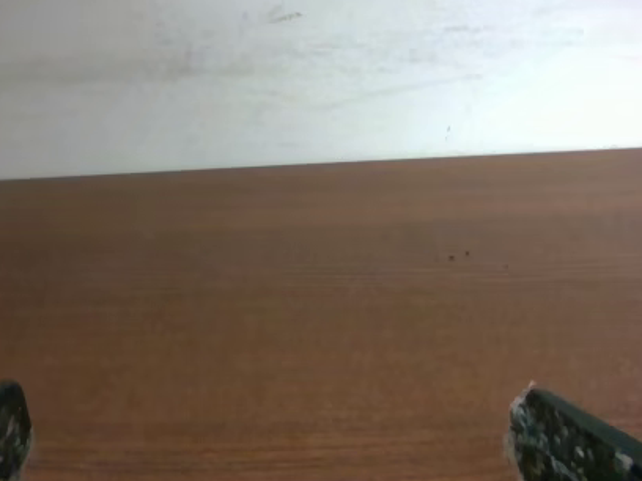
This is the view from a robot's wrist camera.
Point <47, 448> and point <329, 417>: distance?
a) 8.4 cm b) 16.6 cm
b
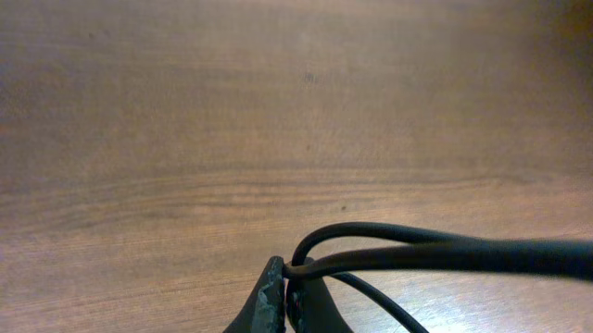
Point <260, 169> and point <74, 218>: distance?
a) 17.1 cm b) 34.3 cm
a
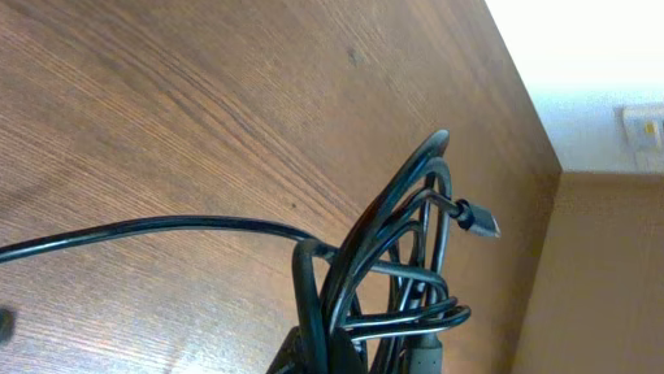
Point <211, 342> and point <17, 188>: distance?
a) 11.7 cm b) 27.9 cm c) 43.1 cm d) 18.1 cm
d
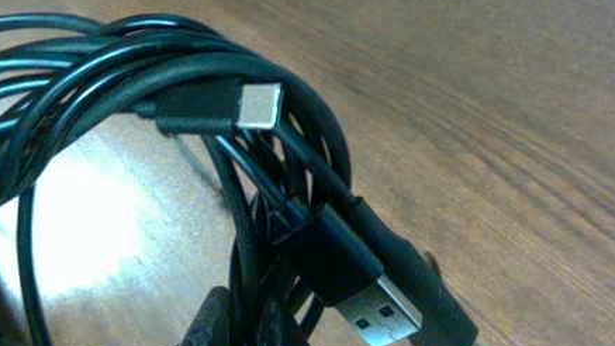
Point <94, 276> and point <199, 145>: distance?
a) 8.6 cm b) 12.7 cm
b
